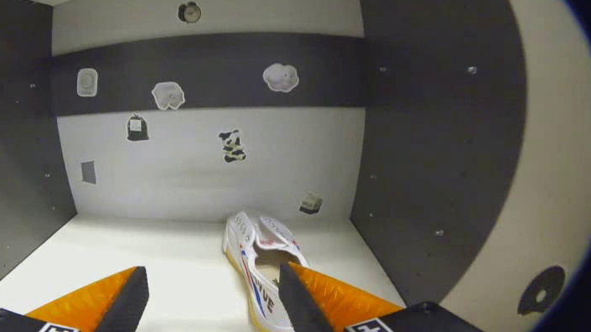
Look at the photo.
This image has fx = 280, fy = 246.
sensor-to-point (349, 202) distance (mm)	455
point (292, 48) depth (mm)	345
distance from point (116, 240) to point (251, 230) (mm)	214
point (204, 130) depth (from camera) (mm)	366
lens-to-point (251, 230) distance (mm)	301
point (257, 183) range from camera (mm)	413
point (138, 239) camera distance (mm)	336
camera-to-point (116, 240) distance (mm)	321
